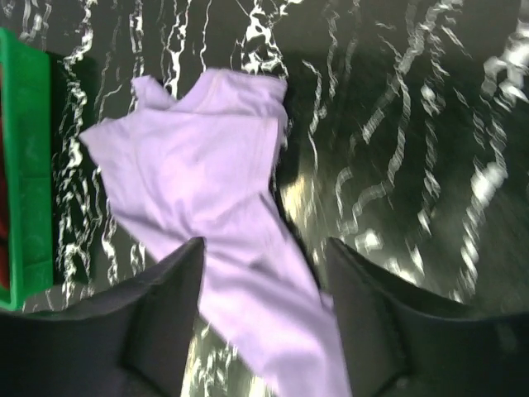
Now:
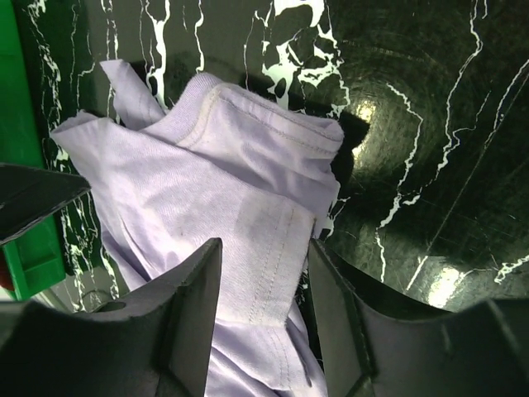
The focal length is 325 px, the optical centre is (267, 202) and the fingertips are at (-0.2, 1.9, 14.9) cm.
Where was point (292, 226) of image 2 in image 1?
[267, 128]
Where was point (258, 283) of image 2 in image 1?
[250, 161]
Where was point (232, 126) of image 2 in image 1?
[231, 86]
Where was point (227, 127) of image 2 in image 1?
[228, 88]
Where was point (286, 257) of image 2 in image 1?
[265, 147]
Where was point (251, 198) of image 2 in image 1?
[243, 121]
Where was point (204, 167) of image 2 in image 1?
[212, 117]
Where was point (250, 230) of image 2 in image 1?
[244, 137]
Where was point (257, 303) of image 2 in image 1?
[251, 172]
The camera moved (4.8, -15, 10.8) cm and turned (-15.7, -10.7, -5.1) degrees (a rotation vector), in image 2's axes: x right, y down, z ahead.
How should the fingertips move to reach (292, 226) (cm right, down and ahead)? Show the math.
In image 1: (267, 128)
Lens distortion: small
Corrected for the turn = (267, 128) rotated by (15.7, 10.7, 5.1) degrees = (344, 26)
Parallax in y = 26 - 226 = -200 px
Pixels from centre = 26 - 202 = -176 px
Depth = (focal length · move down - pixels from centre · move ahead) / parallax = (325 · (-15) - (-176) · 10.8) / (-200) = (-4875 - (-1900.8)) / (-200) = -2974.2 / (-200) = 14.9 cm
Right of the camera = (x - centre x) · depth / focal length = (292 - 267) · 14.9 / 325 = 1.1 cm
Down from the camera = (y - centre y) · depth / focal length = (226 - 202) · 14.9 / 325 = 1.1 cm
From the fingertips = (right, down, depth) - fingertips = (1.1, 1.1, 14.9) - (-0.2, 1.9, 14.9) = (1.3, -0.8, 0.0) cm
Between the fingers? maybe
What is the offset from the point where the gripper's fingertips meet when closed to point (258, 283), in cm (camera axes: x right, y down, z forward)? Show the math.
In image 1: (250, 161)
Lens distortion: small
Corrected for the turn = (250, 161) rotated by (15.7, 10.7, 5.1) degrees = (321, 65)
Parallax in y = 65 - 283 = -218 px
Pixels from centre = 65 - 202 = -137 px
Depth = (focal length · move down - pixels from centre · move ahead) / parallax = (325 · (-15) - (-137) · 10.8) / (-218) = (-4875 - (-1479.6)) / (-218) = -3395.4 / (-218) = 15.6 cm
Right of the camera = (x - centre x) · depth / focal length = (258 - 267) · 15.6 / 325 = -0.4 cm
Down from the camera = (y - centre y) · depth / focal length = (283 - 202) · 15.6 / 325 = 3.9 cm
From the fingertips = (right, down, depth) - fingertips = (-0.4, 3.9, 15.6) - (-0.2, 1.9, 14.9) = (-0.2, 2.0, 0.7) cm
Between the fingers? maybe
